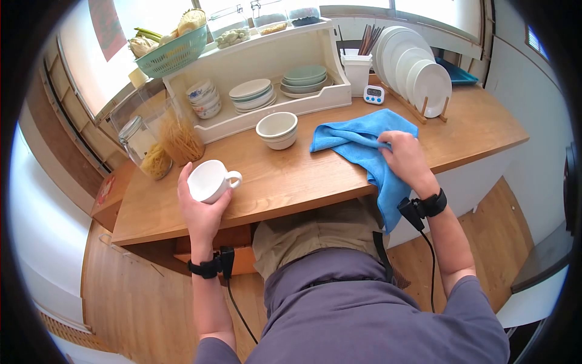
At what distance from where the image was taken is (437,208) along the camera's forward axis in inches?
9.83

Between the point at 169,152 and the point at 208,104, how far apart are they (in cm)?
23.9

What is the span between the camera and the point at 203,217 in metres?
0.304

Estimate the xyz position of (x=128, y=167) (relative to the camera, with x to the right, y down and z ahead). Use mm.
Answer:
(-884, -116, 689)

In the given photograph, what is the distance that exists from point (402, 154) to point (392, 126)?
0.510 ft

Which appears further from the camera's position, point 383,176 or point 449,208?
point 383,176

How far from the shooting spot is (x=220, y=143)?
533 millimetres

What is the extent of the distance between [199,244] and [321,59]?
687 mm

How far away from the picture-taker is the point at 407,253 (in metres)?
0.971

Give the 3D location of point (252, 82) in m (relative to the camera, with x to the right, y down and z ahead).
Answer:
(-0.140, -0.357, 0.543)

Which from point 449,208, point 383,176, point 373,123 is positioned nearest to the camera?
point 449,208

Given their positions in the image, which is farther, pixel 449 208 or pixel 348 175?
pixel 348 175

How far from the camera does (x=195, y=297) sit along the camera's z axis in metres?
0.293

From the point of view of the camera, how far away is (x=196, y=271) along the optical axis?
297mm

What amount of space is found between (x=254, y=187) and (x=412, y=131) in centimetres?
41.3

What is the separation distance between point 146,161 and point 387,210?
686 millimetres

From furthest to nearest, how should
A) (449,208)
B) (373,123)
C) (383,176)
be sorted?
1. (373,123)
2. (383,176)
3. (449,208)

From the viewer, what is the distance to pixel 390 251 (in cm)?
100.8

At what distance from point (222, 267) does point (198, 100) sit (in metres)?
0.562

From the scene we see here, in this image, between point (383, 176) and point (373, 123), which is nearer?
point (383, 176)

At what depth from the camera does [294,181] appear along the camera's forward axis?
15.64 inches

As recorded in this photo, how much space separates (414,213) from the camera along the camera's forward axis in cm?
29.9

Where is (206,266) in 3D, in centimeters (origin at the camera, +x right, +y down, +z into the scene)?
(-16.7, 14.8, 30.6)
